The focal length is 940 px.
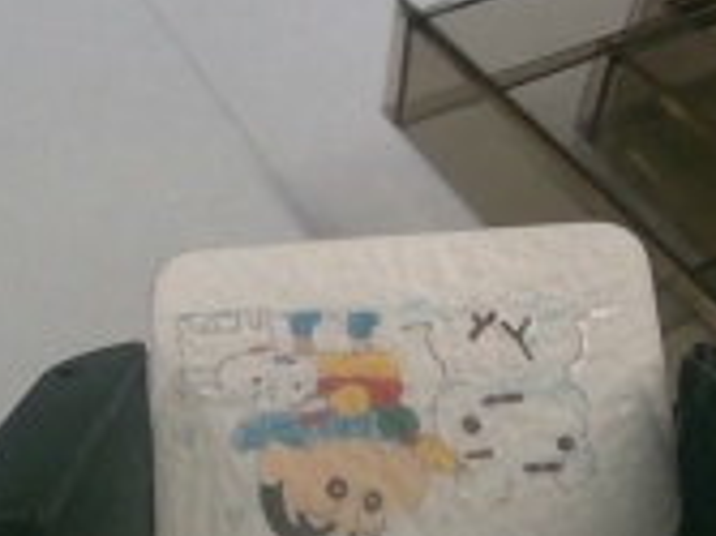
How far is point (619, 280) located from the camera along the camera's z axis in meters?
0.09

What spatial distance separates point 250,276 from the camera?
93mm

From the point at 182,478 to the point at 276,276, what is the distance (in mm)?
22

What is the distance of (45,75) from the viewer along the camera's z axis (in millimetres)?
279

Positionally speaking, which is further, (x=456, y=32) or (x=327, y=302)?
(x=456, y=32)

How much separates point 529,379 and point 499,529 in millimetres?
14

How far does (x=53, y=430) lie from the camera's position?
0.253 feet

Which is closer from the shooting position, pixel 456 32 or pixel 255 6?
pixel 456 32

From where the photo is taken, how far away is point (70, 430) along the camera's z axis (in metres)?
0.08

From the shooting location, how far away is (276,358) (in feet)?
0.29

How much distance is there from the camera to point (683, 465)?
8.9cm

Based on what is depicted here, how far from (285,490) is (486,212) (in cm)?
11.2

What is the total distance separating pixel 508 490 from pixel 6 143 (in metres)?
0.21

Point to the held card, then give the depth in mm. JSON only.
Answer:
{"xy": [413, 490], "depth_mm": 86}

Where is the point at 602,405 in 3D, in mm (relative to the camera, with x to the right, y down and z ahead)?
(23, 13, 89)

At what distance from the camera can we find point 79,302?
0.731ft

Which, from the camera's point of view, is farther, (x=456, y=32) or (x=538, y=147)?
(x=456, y=32)

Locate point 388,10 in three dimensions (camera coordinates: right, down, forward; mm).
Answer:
(9, -80, 303)
